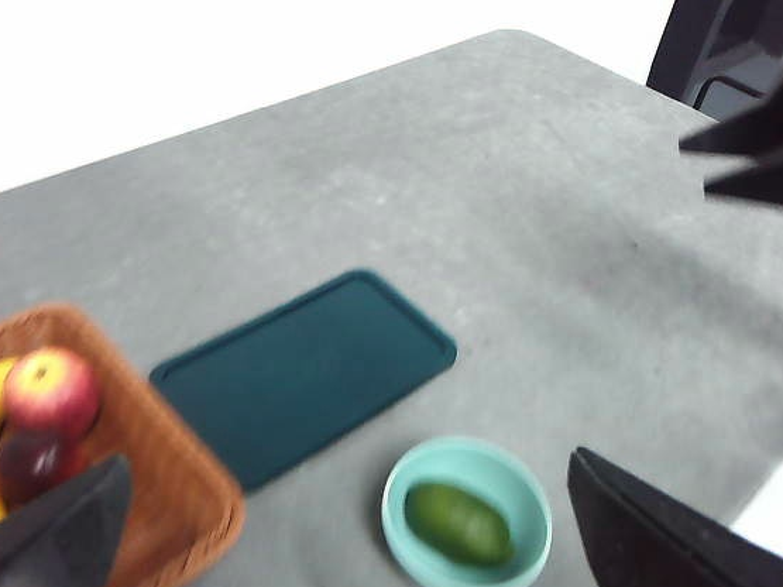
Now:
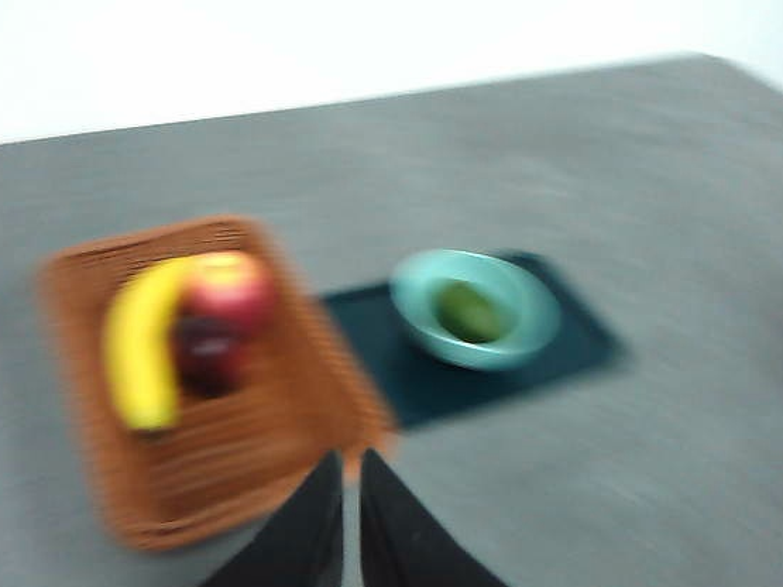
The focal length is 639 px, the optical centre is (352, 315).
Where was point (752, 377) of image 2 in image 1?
[576, 352]
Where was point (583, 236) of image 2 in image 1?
[414, 241]
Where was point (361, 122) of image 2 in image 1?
[186, 159]
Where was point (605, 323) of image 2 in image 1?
[443, 328]
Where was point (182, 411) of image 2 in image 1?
hidden
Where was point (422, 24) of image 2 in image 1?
[227, 51]
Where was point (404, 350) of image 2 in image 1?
[256, 399]
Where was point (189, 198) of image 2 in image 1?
[12, 279]
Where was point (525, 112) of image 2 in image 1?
[347, 120]
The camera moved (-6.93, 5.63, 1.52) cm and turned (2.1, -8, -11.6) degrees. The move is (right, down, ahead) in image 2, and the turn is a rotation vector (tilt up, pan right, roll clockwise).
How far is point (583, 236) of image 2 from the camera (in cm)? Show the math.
Same point in image 1: (414, 241)
Lens distortion: small
Without the rotation = (414, 241) rotated by (-2.1, 8, 11.6) degrees = (517, 286)
Shift in x = 517 - 583 = -66 px
Pixels from centre = 517 - 352 = 165 px
Depth = (focal length * move right - pixels from centre * move ahead) / shift = (639 * (-6.93) - 165 * 1.52) / (-66) = (-4428.27 - 250.8) / (-66) = -4679.07 / (-66) = 70.9 cm
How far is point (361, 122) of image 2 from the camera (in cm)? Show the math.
Same point in image 1: (186, 159)
Lens distortion: small
Without the rotation = (186, 159) rotated by (-2.1, 8, 11.6) degrees = (310, 166)
Shift in x = 310 - 361 = -51 px
Pixels from centre = 310 - 352 = -42 px
Depth = (focal length * move right - pixels from centre * move ahead) / shift = (639 * (-6.93) - (-42) * 1.52) / (-51) = (-4428.27 - (-63.84)) / (-51) = -4364.43 / (-51) = 85.6 cm
